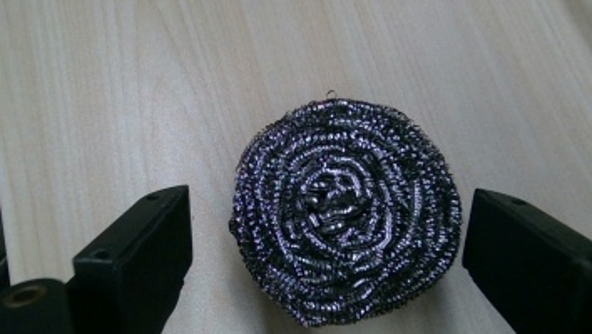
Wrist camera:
Operator: Checking: how far is the round steel-wool scourer at (345, 211) from pixel (335, 70)? (Unit: centimetres) Round it. Digits only.
Robot: 7
Operator: Depth difference? pixel (407, 92) vs. pixel (385, 131). (Unit: centimetres) Round it. Digits only.
Robot: 4
Operator: Need the closer of pixel (335, 70) and the round steel-wool scourer at (345, 211) to the camera.
Robot: round steel-wool scourer at (345, 211)
Operator: What depth does the camera see pixel (474, 171) at? (Unit: centimetres) Round it. Digits only.
Robot: 12
Operator: From pixel (474, 171), how far is pixel (489, 311)? (Unit: centimetres) Round it. Digits only.
Robot: 5
Operator: If I'm looking through this camera, how far away is pixel (464, 101)? (Unit: centimetres) Round it. Digits only.
Robot: 13
Operator: If I'm looking through this camera, how far away is pixel (236, 111)? (Unit: centimetres) Round it. Digits only.
Robot: 13
